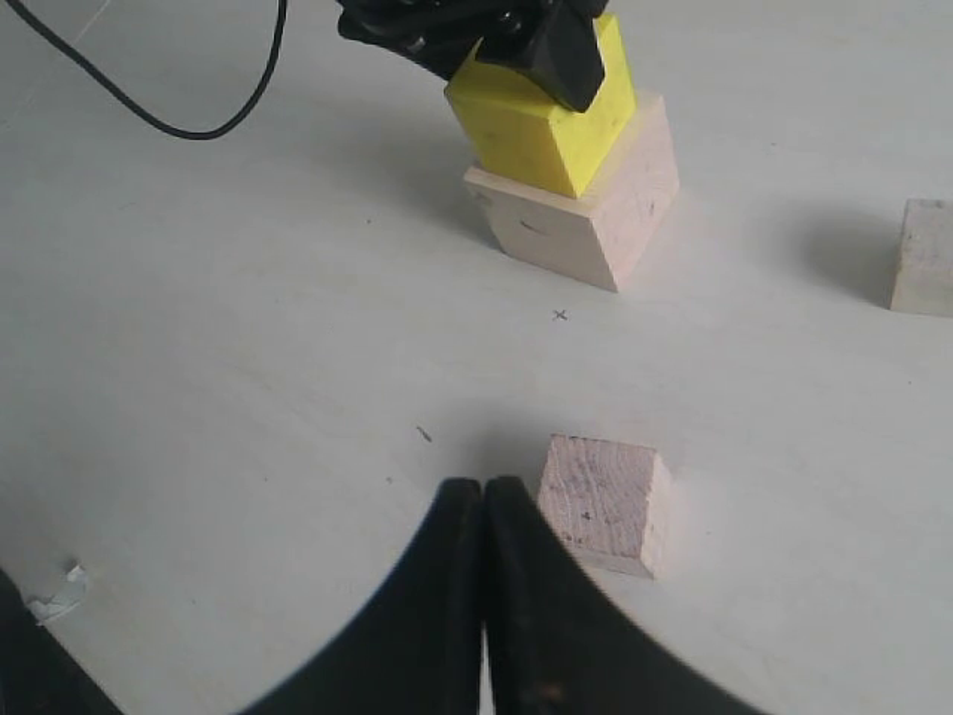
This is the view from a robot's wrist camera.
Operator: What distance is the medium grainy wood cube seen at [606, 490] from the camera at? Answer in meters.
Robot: Depth: 0.326m.
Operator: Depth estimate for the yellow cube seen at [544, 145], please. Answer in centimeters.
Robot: About 33.6cm from the camera.
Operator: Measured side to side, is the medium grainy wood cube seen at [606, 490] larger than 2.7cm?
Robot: Yes.
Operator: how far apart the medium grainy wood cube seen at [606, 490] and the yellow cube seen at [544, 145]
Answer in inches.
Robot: ~6.2in
